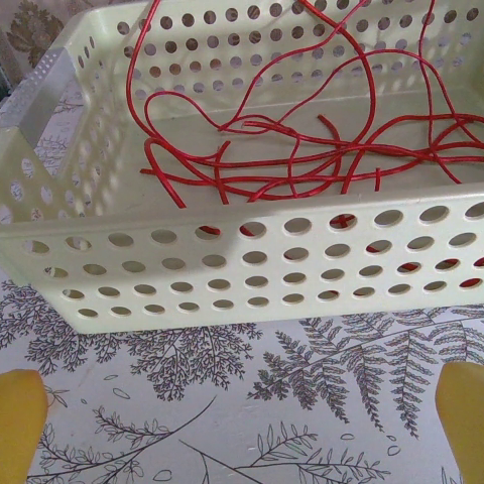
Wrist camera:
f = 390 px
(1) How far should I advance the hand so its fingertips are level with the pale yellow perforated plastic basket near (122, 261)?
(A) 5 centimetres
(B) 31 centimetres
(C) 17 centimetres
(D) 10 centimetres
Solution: A
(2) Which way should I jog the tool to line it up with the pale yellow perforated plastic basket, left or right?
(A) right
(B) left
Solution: B
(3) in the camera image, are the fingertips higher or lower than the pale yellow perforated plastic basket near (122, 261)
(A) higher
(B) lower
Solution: B
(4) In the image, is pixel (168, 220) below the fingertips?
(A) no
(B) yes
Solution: A
